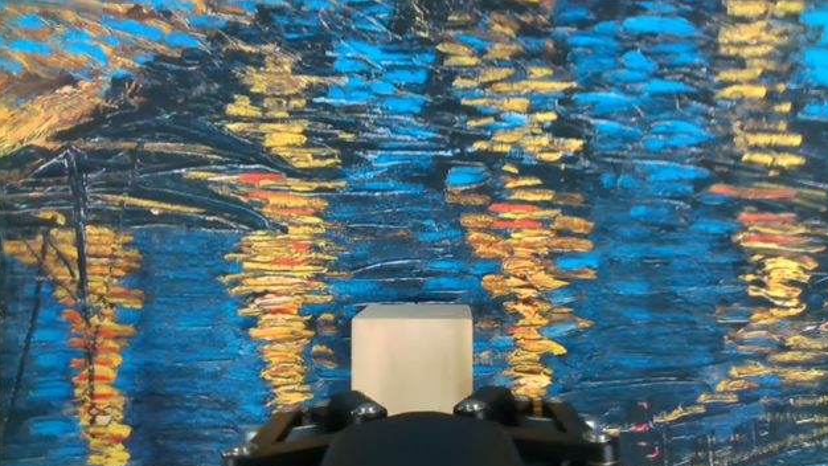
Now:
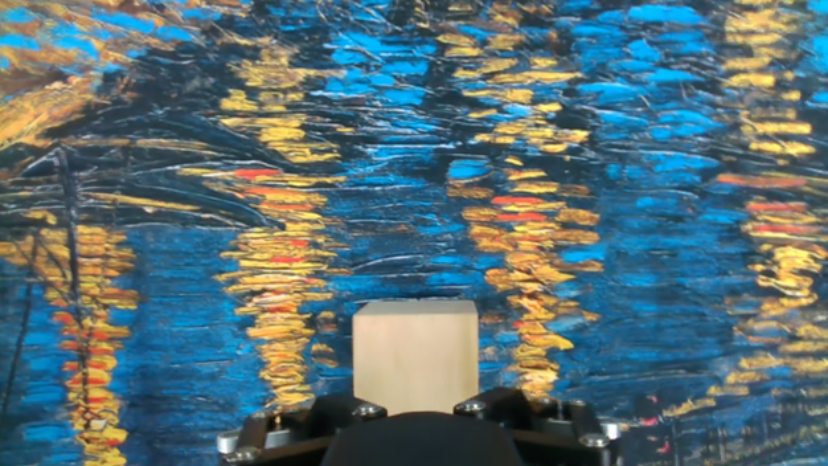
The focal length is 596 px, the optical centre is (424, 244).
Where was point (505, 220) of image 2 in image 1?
[502, 227]
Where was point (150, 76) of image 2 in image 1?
[156, 81]
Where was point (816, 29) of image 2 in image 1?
[808, 41]
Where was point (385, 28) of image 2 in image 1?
[386, 37]
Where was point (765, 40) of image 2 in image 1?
[757, 51]
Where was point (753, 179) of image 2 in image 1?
[744, 190]
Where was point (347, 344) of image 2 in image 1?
[346, 346]
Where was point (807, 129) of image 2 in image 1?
[798, 140]
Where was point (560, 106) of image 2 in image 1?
[555, 115]
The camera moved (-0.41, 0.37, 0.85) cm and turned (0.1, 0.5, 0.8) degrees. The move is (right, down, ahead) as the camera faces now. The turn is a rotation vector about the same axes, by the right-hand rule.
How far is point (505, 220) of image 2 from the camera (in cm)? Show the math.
Same point in image 1: (502, 227)
Lens distortion: small
With the camera's turn undone = (502, 227) rotated by (-0.1, -0.5, -0.8) degrees = (496, 227)
Disparity in x = 496 - 505 = -9 px, too small to triangulate
Depth ≈ 33.4 cm
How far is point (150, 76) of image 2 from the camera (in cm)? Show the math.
Same point in image 1: (156, 81)
Lens distortion: small
With the camera's turn undone = (156, 81) rotated by (-0.1, -0.5, -0.8) degrees = (148, 85)
Disparity in y = 85 - 76 = 9 px, too small to triangulate
Depth ≈ 33.8 cm
